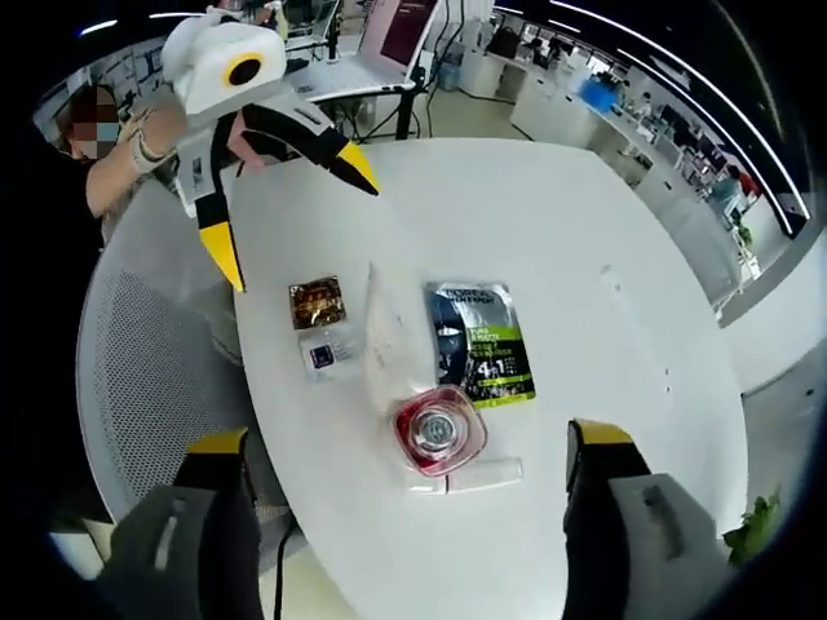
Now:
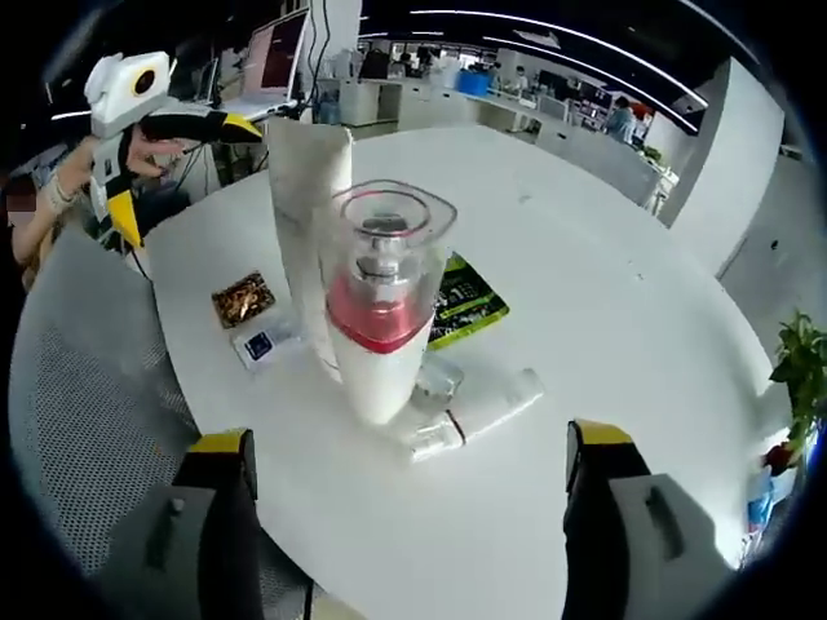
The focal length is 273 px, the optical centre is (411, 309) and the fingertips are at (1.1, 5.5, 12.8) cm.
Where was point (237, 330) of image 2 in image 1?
[306, 333]
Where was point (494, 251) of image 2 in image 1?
[552, 322]
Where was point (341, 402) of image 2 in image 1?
[377, 431]
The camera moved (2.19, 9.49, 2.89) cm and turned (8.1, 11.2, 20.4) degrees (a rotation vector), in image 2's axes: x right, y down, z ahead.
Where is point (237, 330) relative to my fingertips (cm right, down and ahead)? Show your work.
In image 1: (306, 333)
Lens distortion: large, but it has little effect on this depth
Without the rotation = (306, 333) rotated by (-8.1, -11.2, -20.4) degrees = (260, 427)
Disparity in y = 427 - 330 = 97 px
Pixels from centre = 427 - 309 = 118 px
Depth = (focal length * move down - pixels from centre * move ahead) / disparity = (273 * 9.49 - 118 * 2.89) / 97 = (2590.77 - 341.02) / 97 = 2249.75 / 97 = 23.2 cm
Right of the camera ~ -17.4 cm
Down from the camera ~ 2.0 cm
Offset = (right, down, depth) - fingertips = (-17.4, 2.0, 23.2) - (1.1, 5.5, 12.8) = (-18.5, -3.5, 10.4) cm
Would the fingertips close on that exact spot? no
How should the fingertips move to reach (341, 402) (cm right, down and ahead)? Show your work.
In image 1: (377, 431)
Lens distortion: too large to triangulate
Depth by eye ~ 19.9 cm
Right of the camera ~ -5.4 cm
Down from the camera ~ 7.2 cm
Offset = (right, down, depth) - fingertips = (-5.4, 7.2, 19.9) - (1.1, 5.5, 12.8) = (-6.5, 1.7, 7.1) cm
Would the fingertips close on that exact spot? no
